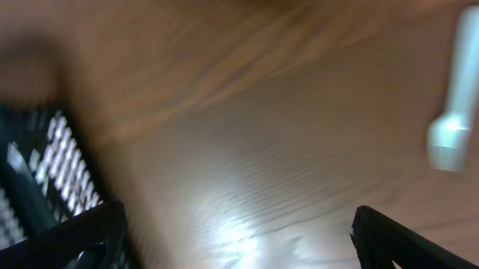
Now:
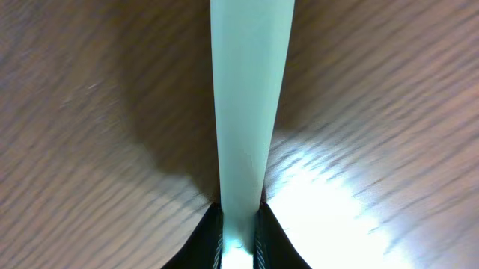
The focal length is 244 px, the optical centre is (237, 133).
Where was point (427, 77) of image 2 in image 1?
out of view
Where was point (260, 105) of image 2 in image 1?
[457, 66]
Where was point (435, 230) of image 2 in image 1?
out of view
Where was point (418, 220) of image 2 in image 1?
out of view
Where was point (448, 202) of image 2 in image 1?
out of view
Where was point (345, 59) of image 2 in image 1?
out of view
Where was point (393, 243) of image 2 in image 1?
out of view
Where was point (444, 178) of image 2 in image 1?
out of view
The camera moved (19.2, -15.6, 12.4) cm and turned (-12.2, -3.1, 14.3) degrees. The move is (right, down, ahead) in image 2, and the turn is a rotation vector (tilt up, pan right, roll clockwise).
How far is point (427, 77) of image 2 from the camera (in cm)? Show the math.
Same point in image 1: out of view, so can't triangulate
Depth ~ 7.4 cm
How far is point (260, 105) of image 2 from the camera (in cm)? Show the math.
Same point in image 1: (457, 66)
Lens distortion: small
Corrected for the turn = (457, 66) rotated by (12.2, 3.1, -14.3) degrees = (476, -66)
Disparity in x = 476 - 260 = 216 px
Pixels from centre = 476 - 237 = 239 px
Depth = (focal length * move right - pixels from centre * move ahead) / disparity = (244 * 19.2 - 239 * 12.4) / 216 = (4684.8 - 2963.6) / 216 = 1721.2 / 216 = 8.0 cm
